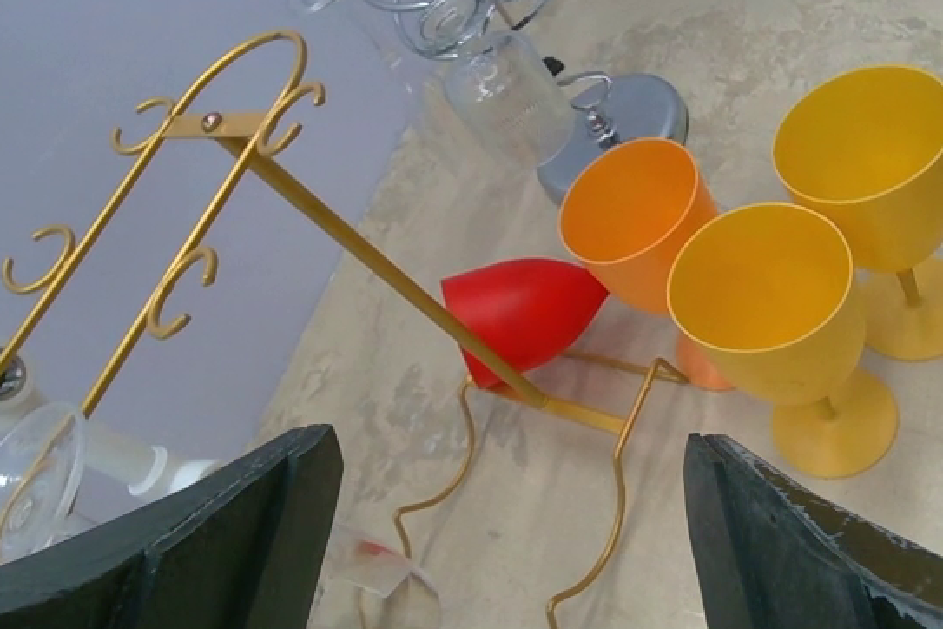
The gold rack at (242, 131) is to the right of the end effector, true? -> No
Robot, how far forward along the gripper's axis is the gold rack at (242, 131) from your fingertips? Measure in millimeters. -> 174 millimeters along the approach axis.
